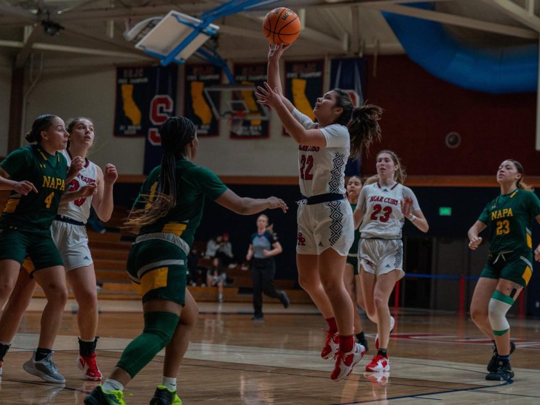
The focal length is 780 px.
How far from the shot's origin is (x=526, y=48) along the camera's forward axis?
17939 millimetres

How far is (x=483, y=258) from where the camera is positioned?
70.7ft

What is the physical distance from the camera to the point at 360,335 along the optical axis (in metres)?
8.21

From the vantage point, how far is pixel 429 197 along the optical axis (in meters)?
21.5

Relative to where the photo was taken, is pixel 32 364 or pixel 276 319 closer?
pixel 32 364

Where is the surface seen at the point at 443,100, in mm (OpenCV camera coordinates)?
(4563, -2687, 20576)

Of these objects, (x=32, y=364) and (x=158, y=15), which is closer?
(x=32, y=364)

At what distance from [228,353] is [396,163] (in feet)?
8.13

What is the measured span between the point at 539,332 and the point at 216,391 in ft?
35.0

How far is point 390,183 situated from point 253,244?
7.08 m

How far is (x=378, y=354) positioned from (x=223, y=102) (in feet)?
53.1

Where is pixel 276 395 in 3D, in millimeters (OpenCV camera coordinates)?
(41, 1238, 5039)

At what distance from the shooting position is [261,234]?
1448 centimetres

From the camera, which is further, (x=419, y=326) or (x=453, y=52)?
(x=453, y=52)

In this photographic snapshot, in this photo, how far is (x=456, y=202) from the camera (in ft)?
69.8

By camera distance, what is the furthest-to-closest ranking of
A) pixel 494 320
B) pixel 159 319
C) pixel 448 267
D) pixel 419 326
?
pixel 448 267 → pixel 419 326 → pixel 494 320 → pixel 159 319

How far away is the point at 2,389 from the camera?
4761 millimetres

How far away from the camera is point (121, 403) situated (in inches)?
149

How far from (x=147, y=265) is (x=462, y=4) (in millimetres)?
15900

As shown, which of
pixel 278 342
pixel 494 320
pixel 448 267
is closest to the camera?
pixel 494 320

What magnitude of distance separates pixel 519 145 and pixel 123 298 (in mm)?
10426

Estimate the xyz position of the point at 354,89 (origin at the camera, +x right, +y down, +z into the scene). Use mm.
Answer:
(2272, -3029, 20944)

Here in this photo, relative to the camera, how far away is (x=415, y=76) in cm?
2089
